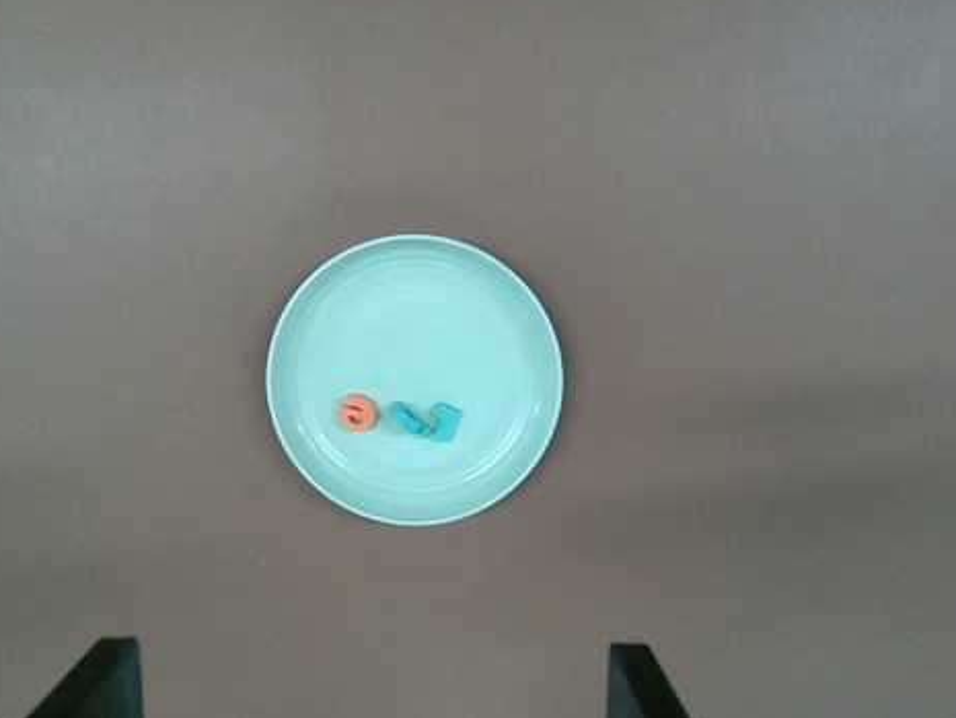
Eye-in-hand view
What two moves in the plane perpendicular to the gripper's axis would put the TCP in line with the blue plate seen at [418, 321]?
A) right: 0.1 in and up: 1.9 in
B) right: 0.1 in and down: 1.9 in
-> A
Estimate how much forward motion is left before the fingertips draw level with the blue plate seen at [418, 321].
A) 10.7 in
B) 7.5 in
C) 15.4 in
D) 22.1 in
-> C
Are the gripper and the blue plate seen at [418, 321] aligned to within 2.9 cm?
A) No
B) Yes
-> A
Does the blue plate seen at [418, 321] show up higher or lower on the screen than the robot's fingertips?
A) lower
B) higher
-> B
